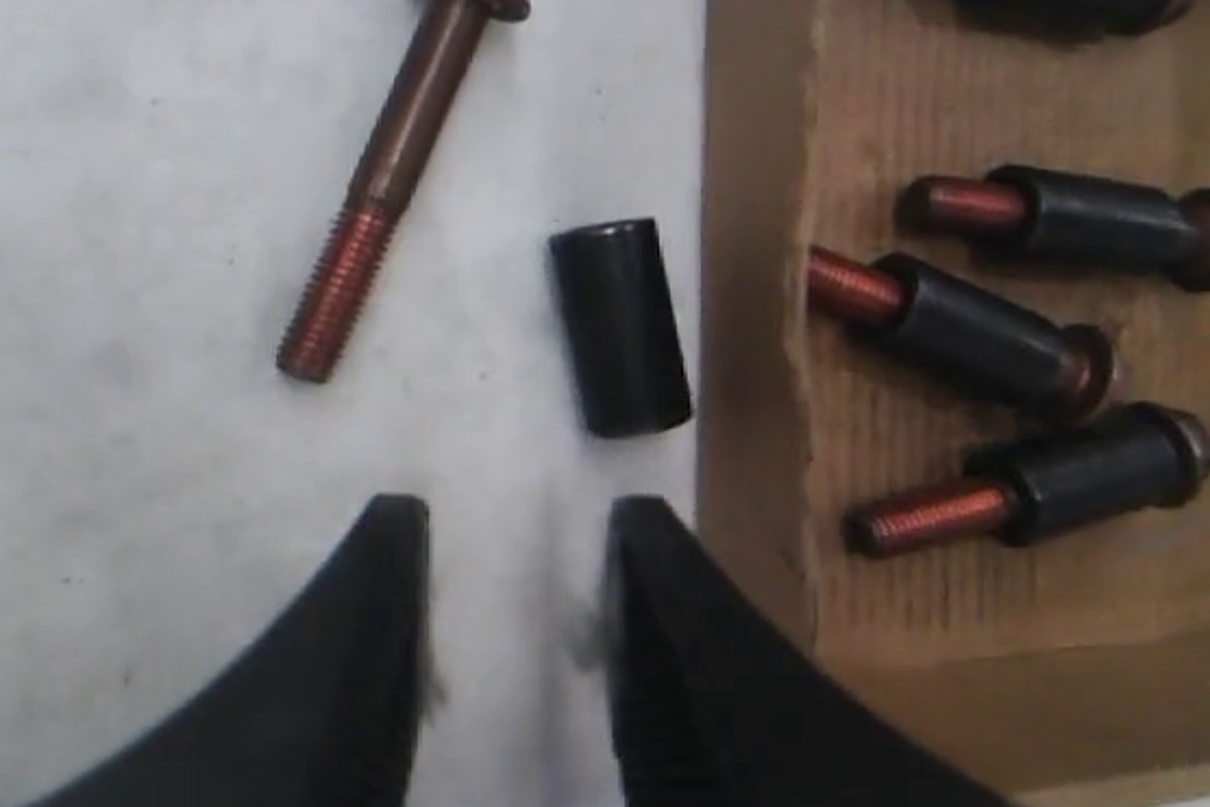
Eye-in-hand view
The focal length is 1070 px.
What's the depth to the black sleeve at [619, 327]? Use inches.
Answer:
About 6.4in.
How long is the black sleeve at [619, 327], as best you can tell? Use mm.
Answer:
About 33mm.
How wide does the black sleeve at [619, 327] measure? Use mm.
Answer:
About 17mm.
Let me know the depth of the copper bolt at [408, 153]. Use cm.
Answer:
About 15.7cm.
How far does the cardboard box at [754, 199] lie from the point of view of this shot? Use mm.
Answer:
About 164mm.
